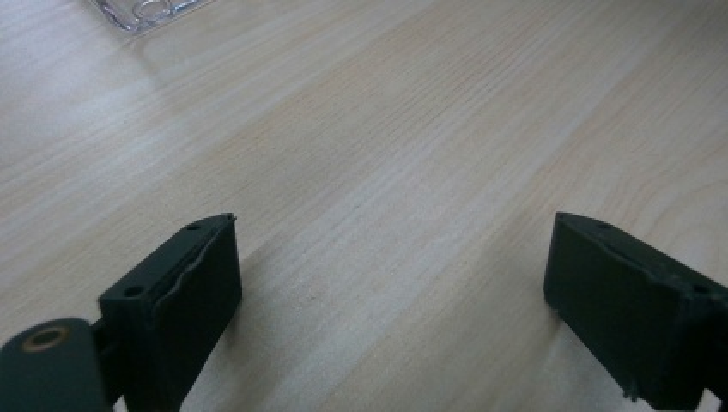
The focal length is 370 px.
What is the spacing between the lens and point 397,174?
0.123 metres

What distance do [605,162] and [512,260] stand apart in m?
0.053

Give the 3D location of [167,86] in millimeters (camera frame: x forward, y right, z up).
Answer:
(142, -75, 46)

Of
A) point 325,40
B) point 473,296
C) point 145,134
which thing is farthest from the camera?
point 325,40

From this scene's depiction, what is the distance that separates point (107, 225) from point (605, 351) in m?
0.134

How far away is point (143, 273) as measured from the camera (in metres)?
0.064

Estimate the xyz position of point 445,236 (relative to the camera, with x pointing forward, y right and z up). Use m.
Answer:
(0.113, 0.025, -0.009)

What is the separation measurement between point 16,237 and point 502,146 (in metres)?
0.156

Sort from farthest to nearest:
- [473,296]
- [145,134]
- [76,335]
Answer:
1. [145,134]
2. [473,296]
3. [76,335]

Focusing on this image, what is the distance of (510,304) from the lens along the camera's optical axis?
10.3 cm

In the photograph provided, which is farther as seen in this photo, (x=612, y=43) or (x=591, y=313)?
(x=612, y=43)

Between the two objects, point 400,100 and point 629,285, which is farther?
point 400,100

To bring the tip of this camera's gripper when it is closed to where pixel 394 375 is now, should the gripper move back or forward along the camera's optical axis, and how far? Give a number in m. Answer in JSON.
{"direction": "back", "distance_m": 0.019}

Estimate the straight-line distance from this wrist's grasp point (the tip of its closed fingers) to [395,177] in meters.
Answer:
0.019

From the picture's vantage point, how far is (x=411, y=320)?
0.330ft

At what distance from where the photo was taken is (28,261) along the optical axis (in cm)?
10.7

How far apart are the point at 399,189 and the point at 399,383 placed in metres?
0.057

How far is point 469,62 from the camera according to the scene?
150 mm

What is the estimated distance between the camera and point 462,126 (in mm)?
134

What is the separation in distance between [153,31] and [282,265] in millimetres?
123

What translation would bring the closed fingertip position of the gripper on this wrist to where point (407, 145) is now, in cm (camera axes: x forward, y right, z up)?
(1.6, 0.5, 2.9)

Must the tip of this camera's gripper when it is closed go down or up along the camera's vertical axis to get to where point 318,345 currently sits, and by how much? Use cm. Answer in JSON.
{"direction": "down", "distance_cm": 2.9}

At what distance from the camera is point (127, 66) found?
14.7cm

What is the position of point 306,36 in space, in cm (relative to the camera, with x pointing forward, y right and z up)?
(15.6, -2.4, 7.1)

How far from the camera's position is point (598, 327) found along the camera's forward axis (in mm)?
73

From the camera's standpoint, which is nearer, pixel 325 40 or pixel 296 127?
pixel 296 127

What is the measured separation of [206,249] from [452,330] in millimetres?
65
